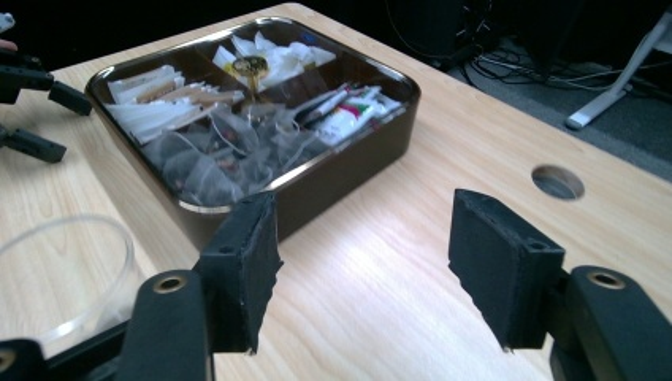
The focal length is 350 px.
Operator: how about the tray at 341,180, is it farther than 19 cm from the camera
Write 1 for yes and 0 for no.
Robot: 1
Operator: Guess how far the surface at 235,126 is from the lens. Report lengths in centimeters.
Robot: 30.8 cm
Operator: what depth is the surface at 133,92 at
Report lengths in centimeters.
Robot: 35.3 cm
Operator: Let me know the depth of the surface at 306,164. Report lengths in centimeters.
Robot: 26.0 cm
